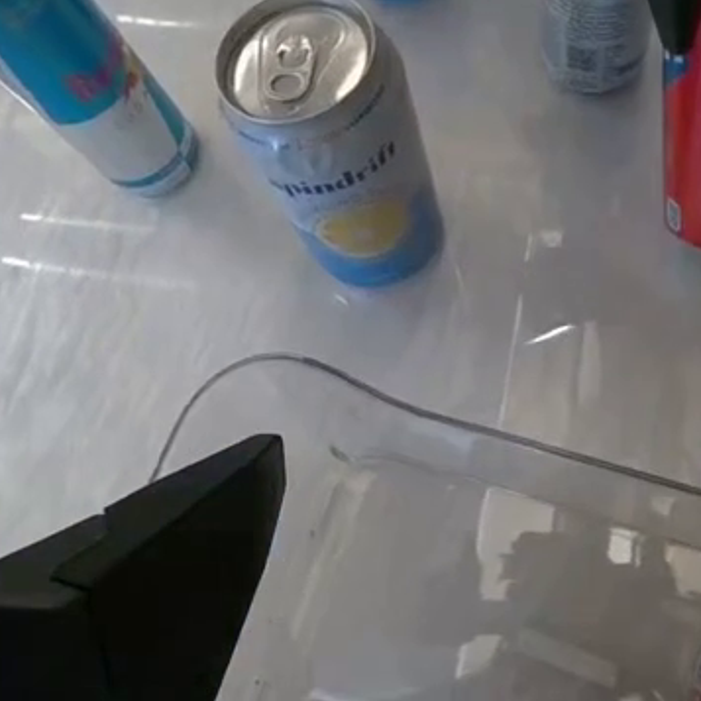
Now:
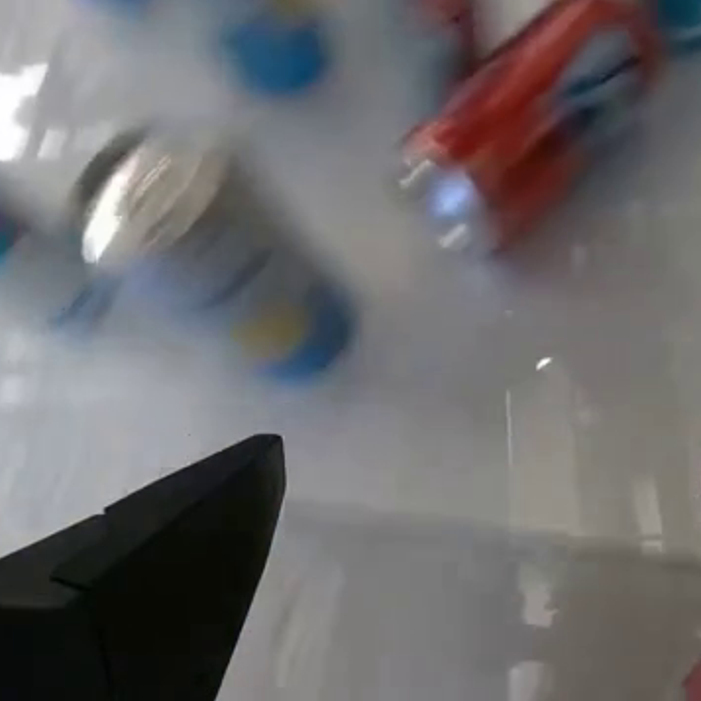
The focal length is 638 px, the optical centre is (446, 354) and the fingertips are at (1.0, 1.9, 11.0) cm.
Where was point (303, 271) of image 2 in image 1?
[420, 172]
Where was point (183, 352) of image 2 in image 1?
[260, 238]
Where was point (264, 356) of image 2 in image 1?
[347, 256]
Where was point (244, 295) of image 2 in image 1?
[361, 185]
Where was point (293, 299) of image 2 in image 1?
[405, 199]
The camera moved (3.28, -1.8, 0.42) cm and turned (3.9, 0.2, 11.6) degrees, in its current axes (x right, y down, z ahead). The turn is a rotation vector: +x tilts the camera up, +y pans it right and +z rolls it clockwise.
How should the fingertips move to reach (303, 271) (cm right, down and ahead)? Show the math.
Match in image 1: (420, 172)
Lens distortion: small
Without the rotation = (420, 172) rotated by (-3.9, -0.2, -11.6) degrees = (387, 227)
Disparity in x = 387 − 303 = 84 px
Pixels from centre = 387 − 446 = -59 px
Depth = (focal length × move right − pixels from centre × move ahead) ÷ disparity = (638 × 3.28 − (-59) × 0.42) ÷ 84 = (2092.64 − (-24.78)) ÷ 84 = 2117.42 ÷ 84 = 25.2 cm
Right of the camera = (x − centre x) × depth ÷ focal length = (303 − 446) × 25.2 ÷ 638 = -5.6 cm
Down from the camera = (y − centre y) × depth ÷ focal length = (271 − 354) × 25.2 ÷ 638 = -3.3 cm
From the fingertips = (right, down, depth) − fingertips = (-5.6, -3.3, 25.2) − (1.0, 1.9, 11.0) = (-6.6, -5.2, 14.2) cm
If I closed now, would that point be between the fingertips? no
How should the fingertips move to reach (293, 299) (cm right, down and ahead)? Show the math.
Match in image 1: (405, 199)
Lens distortion: small
Without the rotation = (405, 199) rotated by (-3.9, -0.2, -11.6) degrees = (378, 255)
Disparity in x = 378 − 293 = 85 px
Pixels from centre = 378 − 446 = -68 px
Depth = (focal length × move right − pixels from centre × move ahead) ÷ disparity = (638 × 3.28 − (-68) × 0.42) ÷ 85 = (2092.64 − (-28.56)) ÷ 85 = 2121.2 ÷ 85 = 25.0 cm
Right of the camera = (x − centre x) × depth ÷ focal length = (293 − 446) × 25.0 ÷ 638 = -6.0 cm
Down from the camera = (y − centre y) × depth ÷ focal length = (299 − 354) × 25.0 ÷ 638 = -2.2 cm
From the fingertips = (right, down, depth) − fingertips = (-6.0, -2.2, 25.0) − (1.0, 1.9, 11.0) = (-7.0, -4.1, 14.0) cm
If I closed now, would that point be between the fingertips? no
